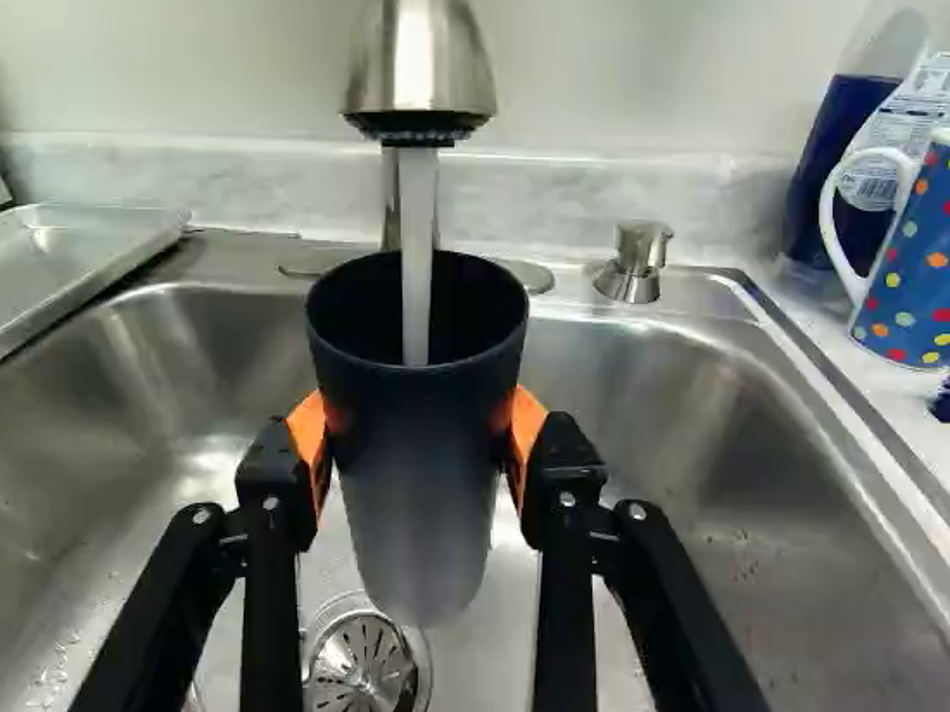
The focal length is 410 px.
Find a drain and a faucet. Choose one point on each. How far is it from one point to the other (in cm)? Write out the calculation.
Drain: at (370, 674), depth ≈ 31.4 cm
Faucet: at (627, 277), depth ≈ 34.0 cm
Offset in the image plane ≈ 37.7 cm
Depth offset = 34.0 - 31.4 = 2.6 cm
Distance = √(offset in the image plane² + depth offset²) = √(37.7² + 2.6²) = 37.8 cm
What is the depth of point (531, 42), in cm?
35.7
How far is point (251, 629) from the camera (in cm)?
9.0
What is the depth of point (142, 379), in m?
0.380
